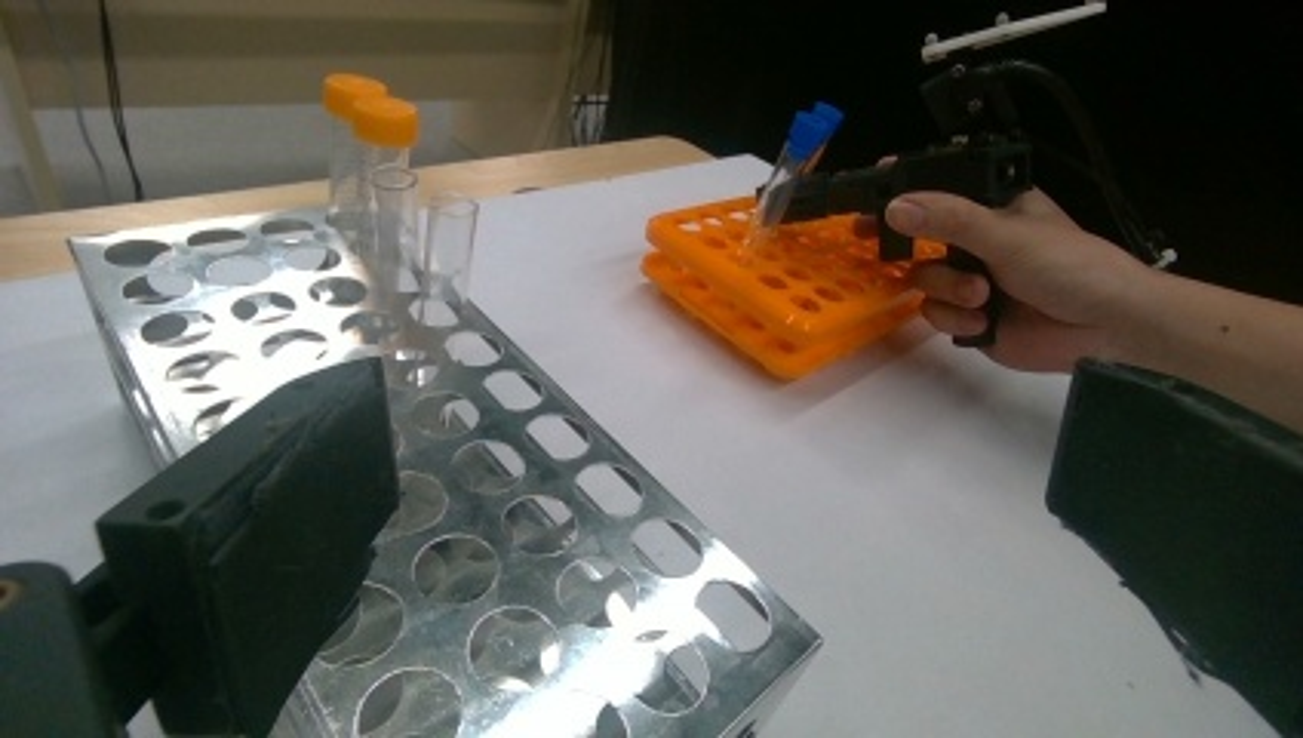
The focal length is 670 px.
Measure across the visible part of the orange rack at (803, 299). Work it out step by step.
Actual span ≈ 13.4 cm
Edge pixels: (692, 208), (874, 339)
Span in the image = √((874 − 692)² + (339 − 208)²) = 224 px
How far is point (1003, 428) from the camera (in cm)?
38.2
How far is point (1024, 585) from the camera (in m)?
0.29
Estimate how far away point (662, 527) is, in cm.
17.6
